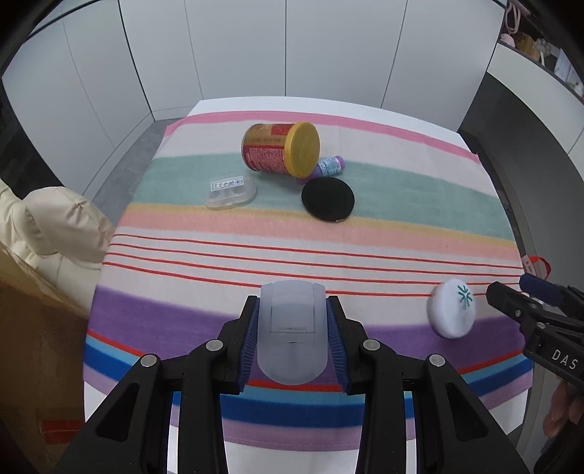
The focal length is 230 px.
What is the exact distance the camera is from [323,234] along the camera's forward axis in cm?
20.9

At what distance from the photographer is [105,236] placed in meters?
0.21

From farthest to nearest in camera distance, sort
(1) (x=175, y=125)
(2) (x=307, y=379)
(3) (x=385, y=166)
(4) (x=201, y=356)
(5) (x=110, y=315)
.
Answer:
(1) (x=175, y=125), (3) (x=385, y=166), (5) (x=110, y=315), (2) (x=307, y=379), (4) (x=201, y=356)

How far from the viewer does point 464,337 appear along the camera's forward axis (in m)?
0.16

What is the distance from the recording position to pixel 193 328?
6.57 inches

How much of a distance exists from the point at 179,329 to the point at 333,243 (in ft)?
0.52

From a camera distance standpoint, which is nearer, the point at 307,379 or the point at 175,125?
the point at 307,379

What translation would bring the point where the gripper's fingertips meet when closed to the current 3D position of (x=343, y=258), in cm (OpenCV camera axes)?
(4.9, -2.4, 6.8)

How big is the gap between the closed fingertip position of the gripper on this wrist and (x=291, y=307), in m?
0.01

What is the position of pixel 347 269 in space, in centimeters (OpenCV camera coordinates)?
(5.1, 2.0, 19.4)

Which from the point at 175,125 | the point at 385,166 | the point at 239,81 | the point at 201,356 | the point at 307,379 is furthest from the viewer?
the point at 239,81

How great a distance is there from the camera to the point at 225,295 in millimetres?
181

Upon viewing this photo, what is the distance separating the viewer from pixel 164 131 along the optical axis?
3.442ft

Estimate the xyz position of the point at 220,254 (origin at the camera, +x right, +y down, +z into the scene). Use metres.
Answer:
(-0.064, 0.007, 0.198)

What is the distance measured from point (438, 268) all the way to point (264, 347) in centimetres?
19.0

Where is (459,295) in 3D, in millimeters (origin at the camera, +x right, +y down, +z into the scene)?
(161, 46, 164)

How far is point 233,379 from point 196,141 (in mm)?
312

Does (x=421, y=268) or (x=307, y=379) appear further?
(x=421, y=268)

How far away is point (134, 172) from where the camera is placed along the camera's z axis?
89.6 cm

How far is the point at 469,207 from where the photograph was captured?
0.23 m

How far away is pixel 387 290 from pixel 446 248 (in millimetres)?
97

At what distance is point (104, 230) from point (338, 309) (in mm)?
285

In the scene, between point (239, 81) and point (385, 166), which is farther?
point (239, 81)

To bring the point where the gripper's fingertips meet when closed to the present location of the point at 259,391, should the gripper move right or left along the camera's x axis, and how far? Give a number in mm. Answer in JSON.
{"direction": "left", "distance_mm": 23}

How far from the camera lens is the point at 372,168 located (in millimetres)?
253

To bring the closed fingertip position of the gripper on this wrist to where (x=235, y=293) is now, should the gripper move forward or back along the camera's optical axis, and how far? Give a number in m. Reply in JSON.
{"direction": "forward", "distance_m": 0.052}

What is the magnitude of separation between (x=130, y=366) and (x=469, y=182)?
0.50 metres
